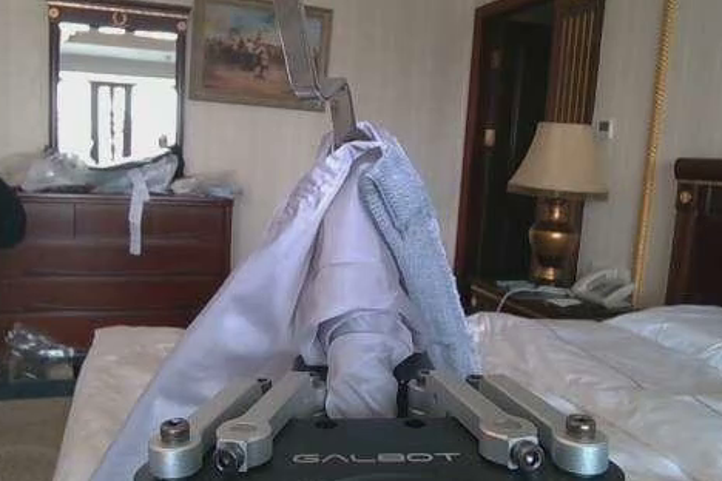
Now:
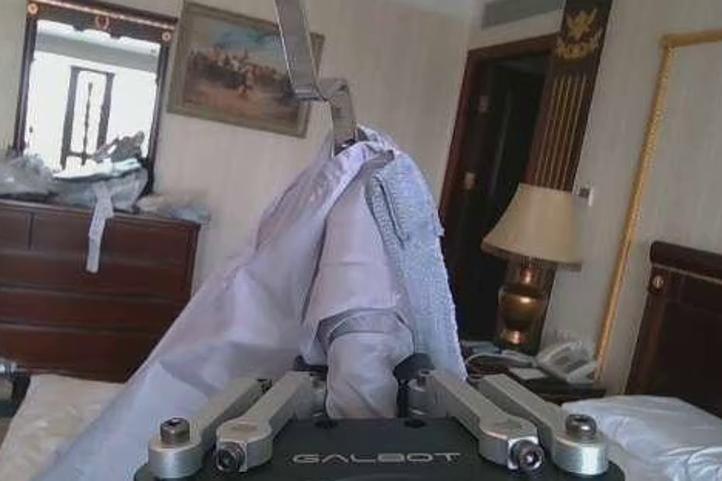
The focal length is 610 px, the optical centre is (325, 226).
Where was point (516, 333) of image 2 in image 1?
[550, 269]
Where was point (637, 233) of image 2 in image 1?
[660, 154]
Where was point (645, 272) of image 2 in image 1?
[672, 190]
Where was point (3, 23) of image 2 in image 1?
[27, 29]
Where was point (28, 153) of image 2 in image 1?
[64, 148]
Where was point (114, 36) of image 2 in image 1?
[132, 30]
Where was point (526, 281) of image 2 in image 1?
[555, 216]
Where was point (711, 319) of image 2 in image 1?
out of view
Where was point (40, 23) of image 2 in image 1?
[62, 26]
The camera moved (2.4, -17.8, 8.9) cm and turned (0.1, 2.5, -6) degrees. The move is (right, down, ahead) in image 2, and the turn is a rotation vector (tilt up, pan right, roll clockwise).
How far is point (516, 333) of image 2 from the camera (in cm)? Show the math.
Match in image 1: (550, 269)
Lens distortion: small
Corrected for the turn = (550, 269) rotated by (-0.1, -2.5, 6) degrees = (515, 291)
Disparity in y = 291 − 333 = -42 px
Pixels from centre = 291 − 226 = 65 px
Depth = (focal length × move down − pixels from centre × move ahead) ÷ disparity = (610 × (-17.8) − 65 × 8.9) ÷ (-42) = (-10858 − 578.5) ÷ (-42) = -11436.5 ÷ (-42) = 272.3 cm
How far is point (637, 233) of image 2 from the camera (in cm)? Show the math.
Match in image 1: (660, 154)
Lens distortion: small
Corrected for the turn = (660, 154) rotated by (-0.1, -2.5, 6) degrees = (632, 190)
Disparity in y = 190 − 233 = -43 px
Pixels from centre = 190 − 226 = -36 px
Depth = (focal length × move down − pixels from centre × move ahead) ÷ disparity = (610 × (-17.8) − (-36) × 8.9) ÷ (-43) = (-10858 − (-320.4)) ÷ (-43) = -10537.6 ÷ (-43) = 245.1 cm
